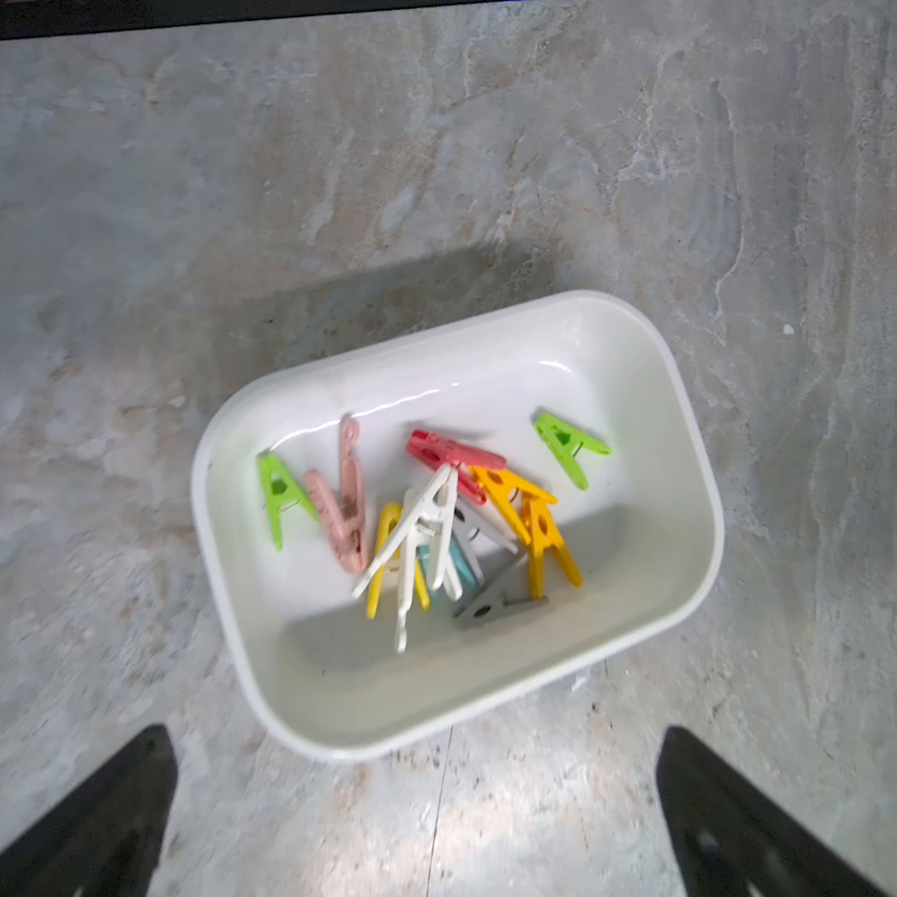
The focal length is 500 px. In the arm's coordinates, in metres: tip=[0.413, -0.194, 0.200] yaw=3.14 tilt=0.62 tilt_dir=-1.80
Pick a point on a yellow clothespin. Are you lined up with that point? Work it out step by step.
Yellow clothespin: pixel (392, 509)
Spot straight below the gripper: (362, 601)
Gap right in the image ≈ 0.016 m
Gap up in the image ≈ 0.048 m
Image right, in the arm's axes = (cos(yaw), sin(yaw)) = (cos(3.14), sin(3.14)) = (-1.000, 0.002)
Image up, in the arm's axes = (-sin(yaw), cos(yaw)) = (-0.002, -1.000)
Move = gap right * image right + gap up * image up = 0.016 * (-1.000, 0.002) + 0.048 * (-0.002, -1.000) = (-0.016, -0.048) m
Goal = tip + move = (0.413, -0.194) + (-0.016, -0.048) = (0.397, -0.242) m
Distance to move = sqrt((-0.016)^2 + (-0.048)^2) = 0.051 m
Lined up (within 0.02 m)? 0.051 >= 0.02, so no
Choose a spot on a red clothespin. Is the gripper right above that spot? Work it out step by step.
Red clothespin: pixel (433, 450)
Spot straight below the gripper: (362, 601)
Gap right in the image ≈ 0.039 m
Gap up in the image ≈ 0.080 m
Image right, in the arm's axes = (cos(yaw), sin(yaw)) = (cos(3.14), sin(3.14)) = (-1.000, 0.002)
Image up, in the arm's axes = (-sin(yaw), cos(yaw)) = (-0.002, -1.000)
Move = gap right * image right + gap up * image up = 0.039 * (-1.000, 0.002) + 0.080 * (-0.002, -1.000) = (-0.039, -0.080) m
Goal = tip + move = (0.413, -0.194) + (-0.039, -0.080) = (0.374, -0.274) m
Distance to move = sqrt((-0.039)^2 + (-0.080)^2) = 0.089 m
Lined up (within 0.02 m)? 0.089 >= 0.02, so no
